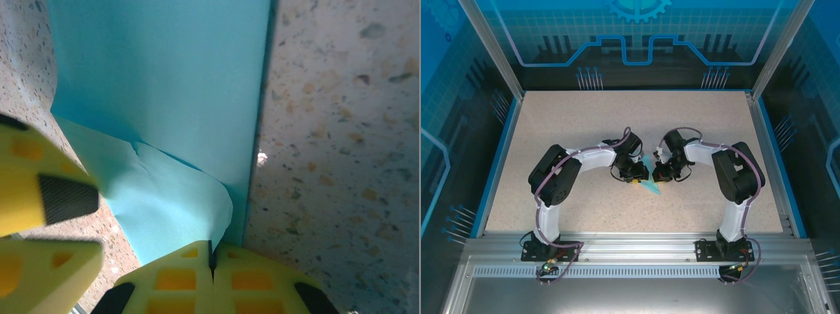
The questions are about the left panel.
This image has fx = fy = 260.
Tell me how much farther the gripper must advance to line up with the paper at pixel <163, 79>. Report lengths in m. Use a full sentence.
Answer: The fingertips would draw even with the paper at pixel <163, 79> after a forward move of 0.013 m.
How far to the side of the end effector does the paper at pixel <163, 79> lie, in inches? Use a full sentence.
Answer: Measured left/right from the fingertips, the paper at pixel <163, 79> sits 0.6 in left.
